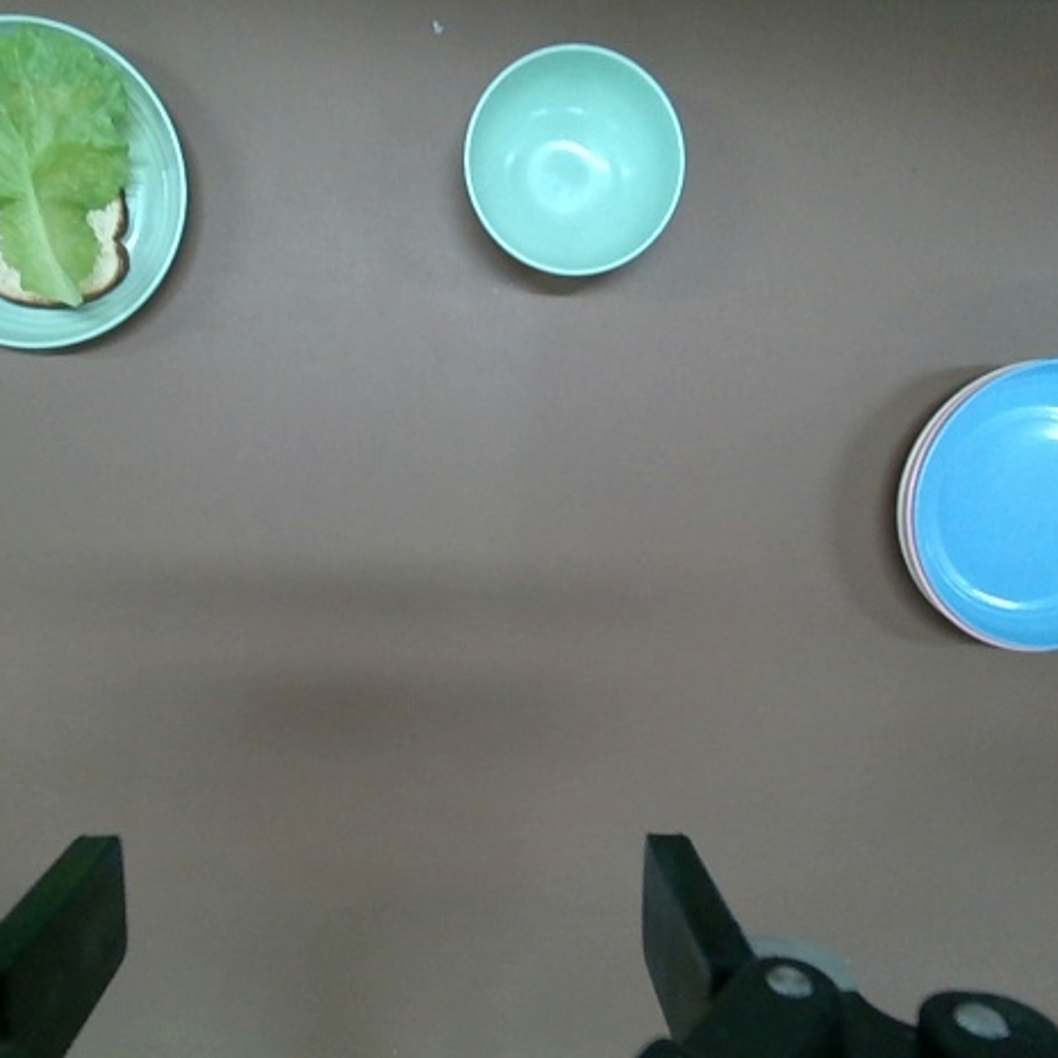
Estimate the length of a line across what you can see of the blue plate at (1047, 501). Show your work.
Actual size ≈ 20.1 cm
Edge pixels: (1029, 362), (1029, 651)
Size in the image = 651 - 362 = 289 px
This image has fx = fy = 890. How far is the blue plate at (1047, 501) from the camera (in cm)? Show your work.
Depth = focal length * actual size / size in the image = 890 * 20.1 / 289 = 61.9 cm
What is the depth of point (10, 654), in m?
0.61
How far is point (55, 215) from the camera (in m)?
0.54
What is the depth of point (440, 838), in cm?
64.2
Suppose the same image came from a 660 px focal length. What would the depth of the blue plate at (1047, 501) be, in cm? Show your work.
Depth = focal length * actual size / size in the image = 660 * 20.1 / 289 = 45.9 cm
